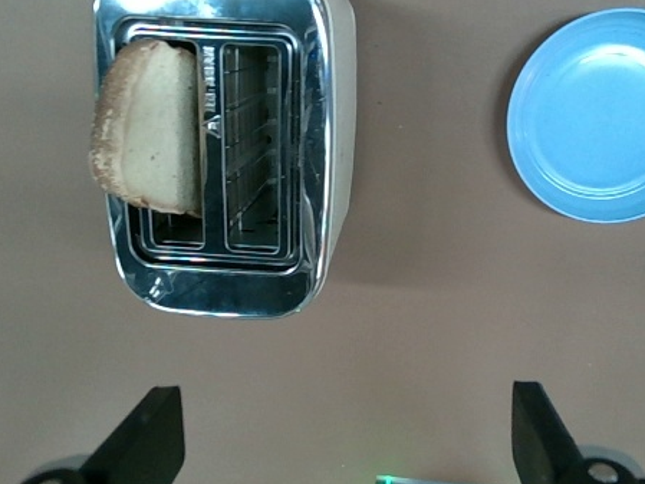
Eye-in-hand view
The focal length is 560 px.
Considering only the image's vertical axis, the way the toaster lies from the plate at pixel (616, 115) is up.
If the slice were picked up and set down at the toaster, it would have traveled across the image to the right.
from the camera's view, the toaster is, relative to the plate at pixel (616, 115), on the left.
the toaster is the destination; in depth from the camera, the plate at pixel (616, 115) goes closer
Vertical direction of the slice from the toaster in the frame: down
the slice is the destination; in depth from the camera, the plate at pixel (616, 115) goes closer
